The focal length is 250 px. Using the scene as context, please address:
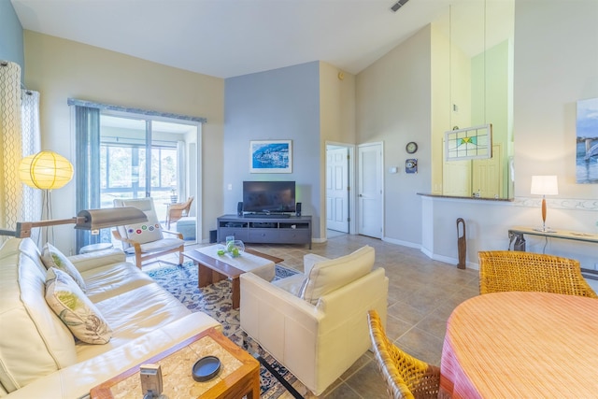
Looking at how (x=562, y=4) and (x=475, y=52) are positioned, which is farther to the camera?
(x=475, y=52)

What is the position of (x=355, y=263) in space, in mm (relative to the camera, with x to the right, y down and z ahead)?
(374, 420, 1652)

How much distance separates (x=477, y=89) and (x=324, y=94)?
3.60 m

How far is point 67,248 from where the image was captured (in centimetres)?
378

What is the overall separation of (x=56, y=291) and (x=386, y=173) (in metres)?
5.11

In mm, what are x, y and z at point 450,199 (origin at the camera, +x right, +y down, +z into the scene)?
(2351, 0, 3871)

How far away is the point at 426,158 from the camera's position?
4523mm

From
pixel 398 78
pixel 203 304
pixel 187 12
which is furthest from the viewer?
pixel 398 78

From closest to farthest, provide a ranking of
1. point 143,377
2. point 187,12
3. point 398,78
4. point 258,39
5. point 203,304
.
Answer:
point 143,377 < point 203,304 < point 187,12 < point 258,39 < point 398,78

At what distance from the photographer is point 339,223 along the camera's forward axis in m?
6.18

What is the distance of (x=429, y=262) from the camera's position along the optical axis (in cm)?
397

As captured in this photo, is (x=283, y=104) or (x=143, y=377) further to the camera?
(x=283, y=104)

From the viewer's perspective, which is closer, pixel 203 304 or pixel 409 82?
pixel 203 304

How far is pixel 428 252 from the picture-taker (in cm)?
429

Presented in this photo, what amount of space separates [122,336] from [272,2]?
12.8 feet

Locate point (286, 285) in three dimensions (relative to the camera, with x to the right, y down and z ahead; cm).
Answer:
(-11, 74, 214)

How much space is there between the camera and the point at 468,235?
3705mm

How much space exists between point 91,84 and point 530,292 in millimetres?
5583

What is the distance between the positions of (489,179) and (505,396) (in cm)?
635

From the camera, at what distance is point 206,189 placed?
516cm

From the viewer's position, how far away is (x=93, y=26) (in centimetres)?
345

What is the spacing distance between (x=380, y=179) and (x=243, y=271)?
383 cm

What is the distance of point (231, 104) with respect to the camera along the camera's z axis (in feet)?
17.4
